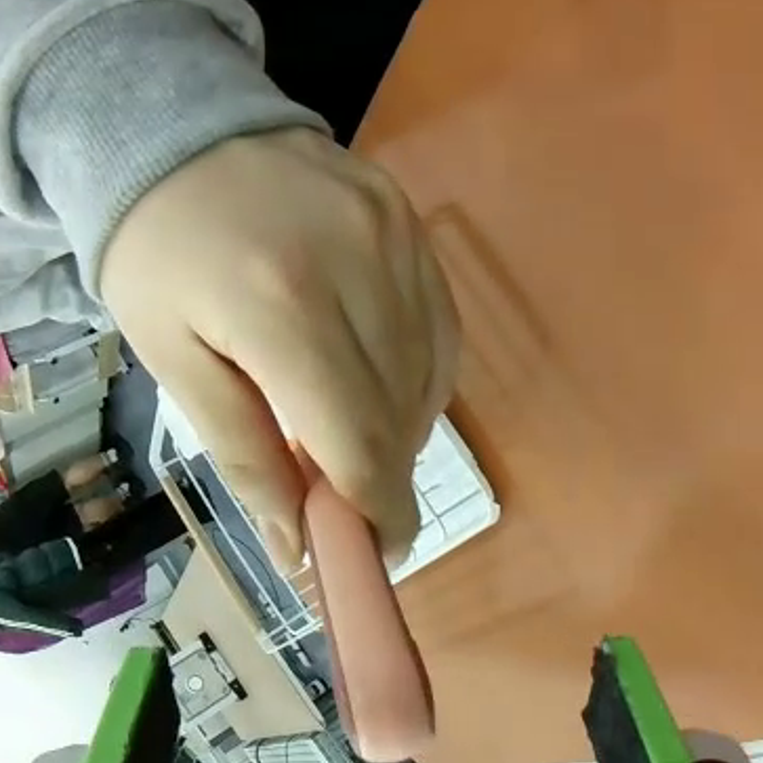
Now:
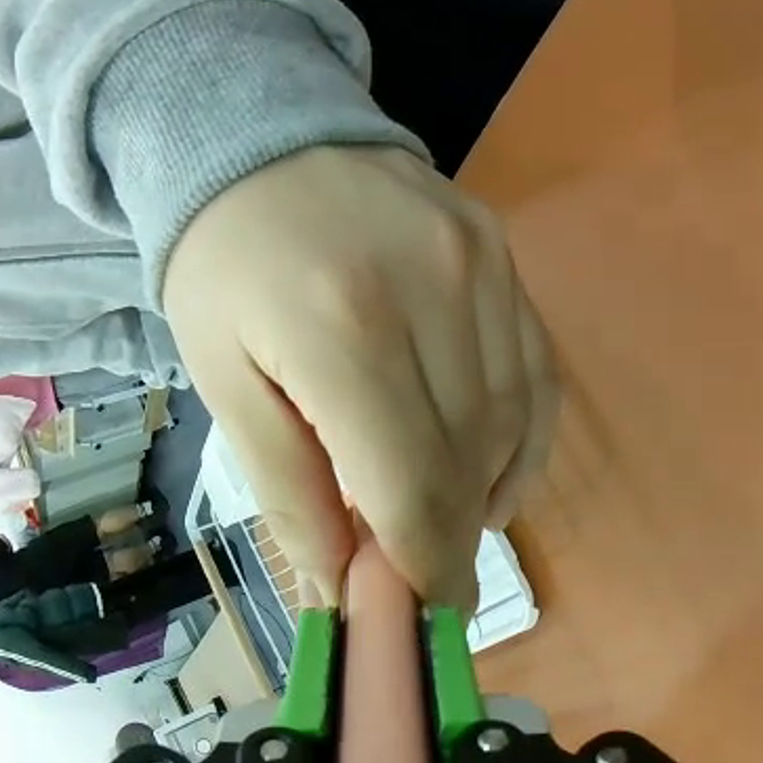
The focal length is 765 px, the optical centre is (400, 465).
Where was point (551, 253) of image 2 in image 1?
[473, 158]
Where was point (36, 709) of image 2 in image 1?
[24, 670]
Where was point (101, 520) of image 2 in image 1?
[68, 473]
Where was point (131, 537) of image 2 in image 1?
[99, 486]
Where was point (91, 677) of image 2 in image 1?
[77, 631]
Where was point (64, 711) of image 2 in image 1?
[52, 668]
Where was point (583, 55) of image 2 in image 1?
out of view
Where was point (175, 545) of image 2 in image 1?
[143, 489]
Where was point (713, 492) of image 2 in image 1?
[650, 375]
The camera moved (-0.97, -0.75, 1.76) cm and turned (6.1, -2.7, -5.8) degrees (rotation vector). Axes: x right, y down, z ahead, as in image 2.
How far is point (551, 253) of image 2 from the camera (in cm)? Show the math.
Same point in image 1: (473, 158)
Lens distortion: too large to triangulate
Estimated depth ≈ 51.6 cm
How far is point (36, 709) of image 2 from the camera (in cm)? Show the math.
Same point in image 1: (24, 670)
Lens distortion: too large to triangulate
Estimated depth ≈ 461.9 cm
